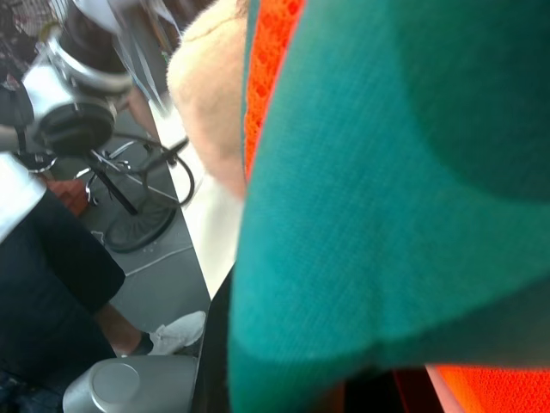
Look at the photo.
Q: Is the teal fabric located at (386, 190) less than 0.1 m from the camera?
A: yes
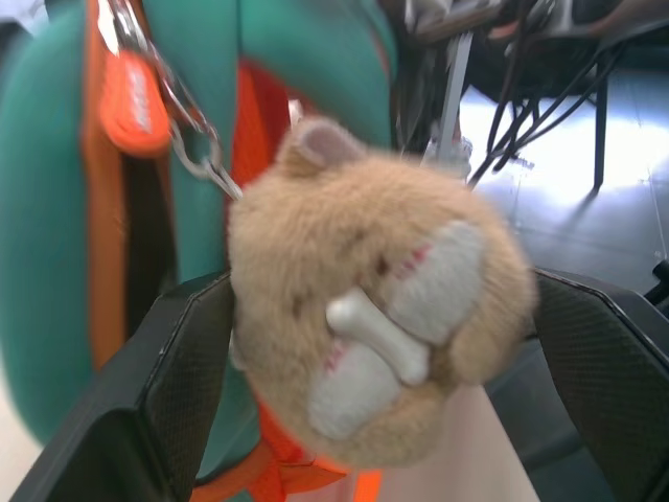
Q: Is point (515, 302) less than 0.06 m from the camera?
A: no
